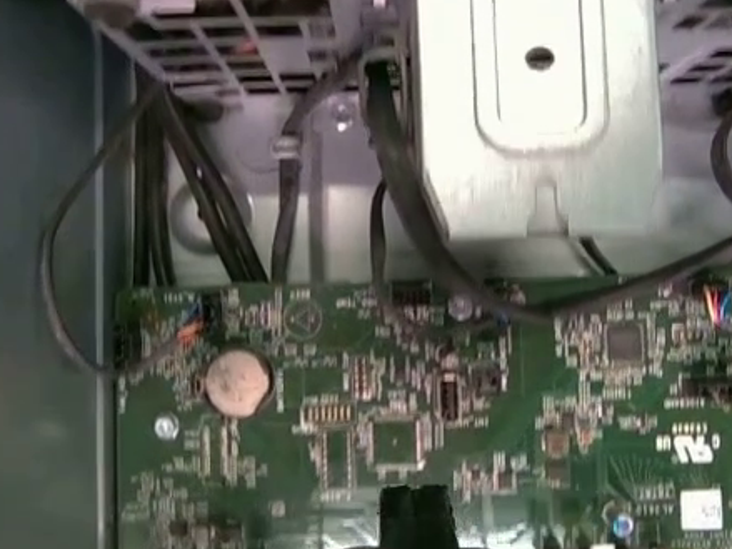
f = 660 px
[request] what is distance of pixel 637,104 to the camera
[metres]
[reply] 0.131
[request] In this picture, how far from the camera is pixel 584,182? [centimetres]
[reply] 13.1
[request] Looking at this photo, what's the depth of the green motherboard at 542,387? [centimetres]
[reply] 21.3
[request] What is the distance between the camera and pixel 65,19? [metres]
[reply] 0.187
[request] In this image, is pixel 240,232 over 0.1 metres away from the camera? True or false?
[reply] True
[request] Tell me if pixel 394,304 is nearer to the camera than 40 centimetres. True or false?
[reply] True
